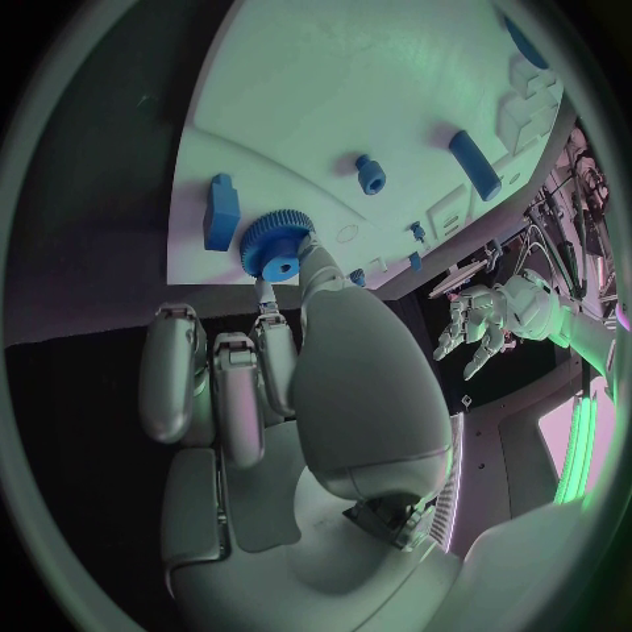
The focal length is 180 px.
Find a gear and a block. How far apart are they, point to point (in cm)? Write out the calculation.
Gear: at (277, 245), depth ≈ 11.9 cm
Block: at (220, 212), depth ≈ 6.4 cm
Gap across the image ≈ 1.5 cm
Depth gap = 11.9 − 6.4 = 5.5 cm
Distance = √(gap across the image² + depth gap²) = √(1.5² + 5.5²) = 5.7 cm
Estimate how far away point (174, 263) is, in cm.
10.8
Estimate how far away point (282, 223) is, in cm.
11.0
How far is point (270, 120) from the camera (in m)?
0.050
